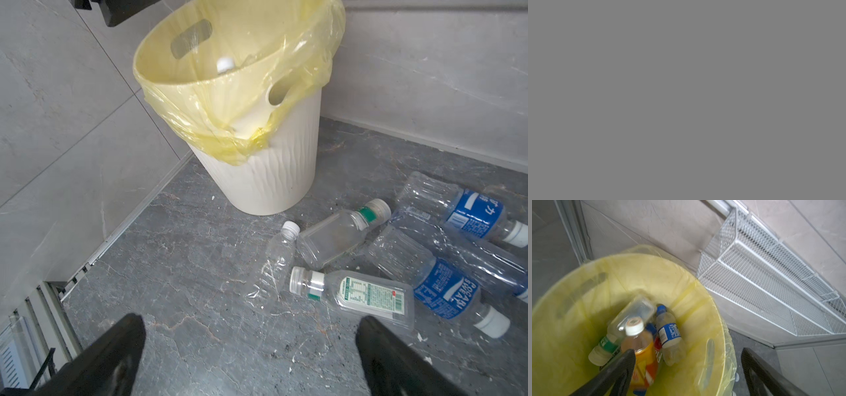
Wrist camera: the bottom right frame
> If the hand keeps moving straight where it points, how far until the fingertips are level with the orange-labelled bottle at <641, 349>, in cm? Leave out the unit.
9.0
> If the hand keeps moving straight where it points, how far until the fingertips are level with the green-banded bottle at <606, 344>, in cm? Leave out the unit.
12.0
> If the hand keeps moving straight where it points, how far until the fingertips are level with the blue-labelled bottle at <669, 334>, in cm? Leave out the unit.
15.8
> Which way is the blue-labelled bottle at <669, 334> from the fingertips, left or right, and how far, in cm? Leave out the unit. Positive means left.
5.0
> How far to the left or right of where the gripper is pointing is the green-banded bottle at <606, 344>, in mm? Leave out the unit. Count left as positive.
190
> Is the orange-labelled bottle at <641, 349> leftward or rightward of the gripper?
left
